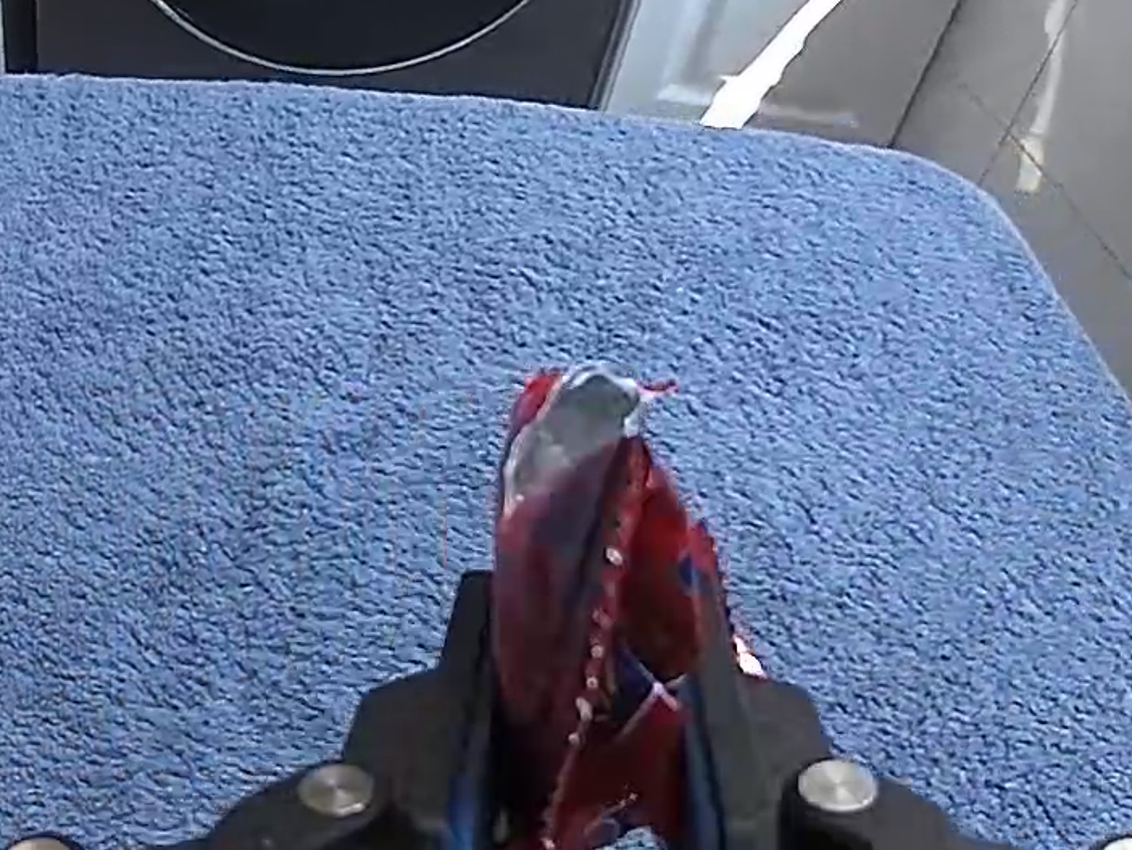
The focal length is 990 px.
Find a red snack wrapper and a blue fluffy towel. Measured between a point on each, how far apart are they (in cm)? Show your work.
Red snack wrapper: pixel (605, 575), depth ~ 9.9 cm
Blue fluffy towel: pixel (50, 436), depth ~ 25.4 cm
Gap across the image ~ 15.6 cm
Depth gap = 25.4 - 9.9 = 15.5 cm
Distance = sqrt(gap across the image**2 + depth gap**2) = sqrt(15.6**2 + 15.5**2) = 22.0 cm
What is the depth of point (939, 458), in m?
0.34
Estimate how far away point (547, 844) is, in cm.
9.5
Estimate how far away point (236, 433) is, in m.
0.28
